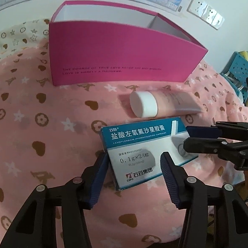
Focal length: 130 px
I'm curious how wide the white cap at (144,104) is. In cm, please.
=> Approximately 3.6 cm
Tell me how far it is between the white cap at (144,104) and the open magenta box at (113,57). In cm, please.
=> Approximately 8.4 cm
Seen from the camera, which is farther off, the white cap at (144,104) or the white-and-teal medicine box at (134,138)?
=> The white cap
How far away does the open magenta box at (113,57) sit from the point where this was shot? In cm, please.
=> Approximately 17.2 cm
